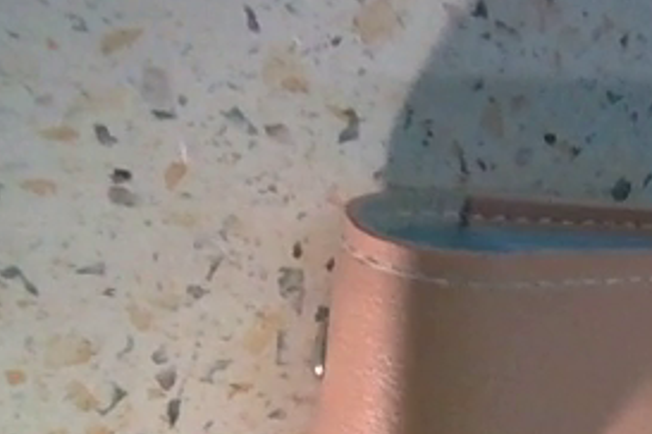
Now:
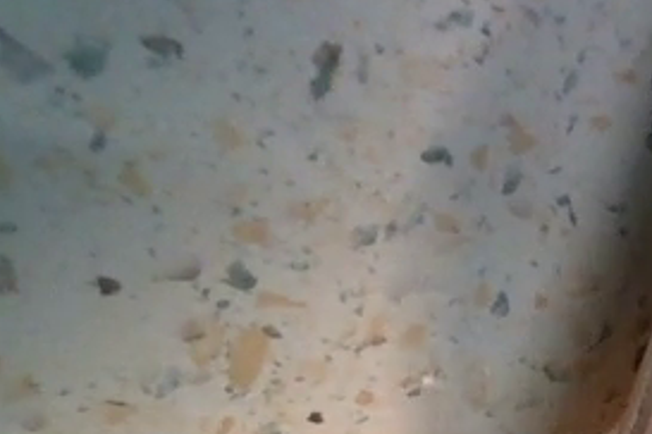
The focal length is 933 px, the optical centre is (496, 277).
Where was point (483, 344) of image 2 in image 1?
out of view
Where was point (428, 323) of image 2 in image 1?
out of view
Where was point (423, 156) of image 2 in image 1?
out of view
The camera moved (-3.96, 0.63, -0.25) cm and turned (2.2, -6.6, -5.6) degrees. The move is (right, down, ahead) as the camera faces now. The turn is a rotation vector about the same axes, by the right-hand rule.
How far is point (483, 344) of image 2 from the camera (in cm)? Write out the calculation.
Same point in image 1: out of view, so can't triangulate
Estimated depth ≈ 9.0 cm
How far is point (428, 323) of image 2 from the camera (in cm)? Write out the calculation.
Same point in image 1: out of view, so can't triangulate
Estimated depth ≈ 8.6 cm
